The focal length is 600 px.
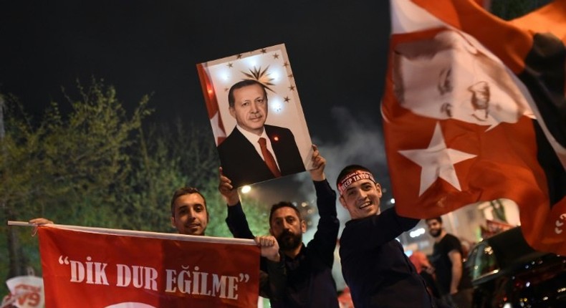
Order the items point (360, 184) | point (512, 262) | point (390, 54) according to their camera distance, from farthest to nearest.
point (512, 262), point (360, 184), point (390, 54)

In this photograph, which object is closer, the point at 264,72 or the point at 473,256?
the point at 264,72

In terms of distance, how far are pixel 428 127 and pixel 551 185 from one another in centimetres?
76

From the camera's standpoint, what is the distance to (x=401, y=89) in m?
3.57

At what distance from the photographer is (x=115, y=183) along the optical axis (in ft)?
73.6

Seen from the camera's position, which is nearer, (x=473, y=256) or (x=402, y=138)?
(x=402, y=138)

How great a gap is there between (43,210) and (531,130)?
1839cm

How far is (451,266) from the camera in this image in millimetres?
8250

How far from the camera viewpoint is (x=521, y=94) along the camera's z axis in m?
3.53

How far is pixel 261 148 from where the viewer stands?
468 centimetres

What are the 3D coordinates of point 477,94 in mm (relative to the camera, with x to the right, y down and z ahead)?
(1176, -357, 3654)

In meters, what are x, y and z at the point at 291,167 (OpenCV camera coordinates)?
(0.06, 0.11, 4.59)

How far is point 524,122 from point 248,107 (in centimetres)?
208

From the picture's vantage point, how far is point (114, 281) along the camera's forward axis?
4426mm

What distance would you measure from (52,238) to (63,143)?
15.9m

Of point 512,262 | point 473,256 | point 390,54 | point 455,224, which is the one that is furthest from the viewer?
point 455,224

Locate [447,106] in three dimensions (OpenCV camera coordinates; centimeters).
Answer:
(99, -29, 365)

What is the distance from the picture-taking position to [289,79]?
15.6 feet

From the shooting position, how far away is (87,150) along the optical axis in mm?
19828

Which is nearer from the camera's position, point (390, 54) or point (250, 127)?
point (390, 54)

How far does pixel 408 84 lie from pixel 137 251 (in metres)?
2.34

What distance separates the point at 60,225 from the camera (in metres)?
4.52

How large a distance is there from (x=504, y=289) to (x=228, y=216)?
12.0ft
